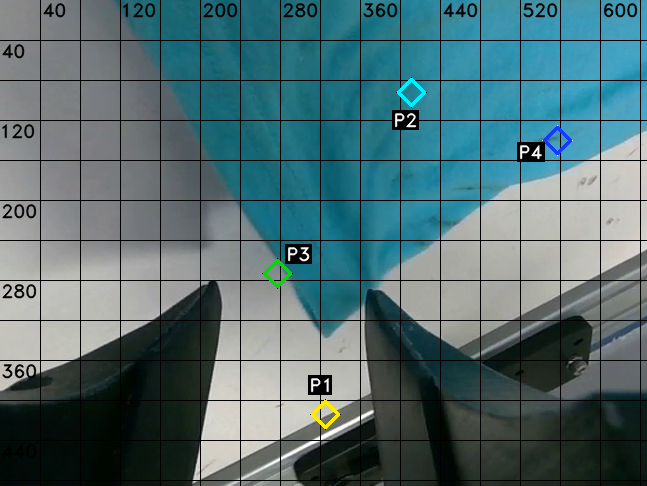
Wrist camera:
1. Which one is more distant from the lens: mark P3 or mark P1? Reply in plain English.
Of mark P3 and mark P1, the one farther from the camera is mark P1.
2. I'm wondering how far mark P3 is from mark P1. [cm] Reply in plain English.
In the real scene, mark P1 and mark P3 are separated by 12.6 cm, point to point.
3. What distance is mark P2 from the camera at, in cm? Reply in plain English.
Measured from the camera, mark P2 is 14.5 cm away.
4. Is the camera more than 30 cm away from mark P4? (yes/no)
No
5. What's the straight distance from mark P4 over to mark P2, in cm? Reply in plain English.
The straight-line distance between mark P4 and mark P2 is 6.9 cm.
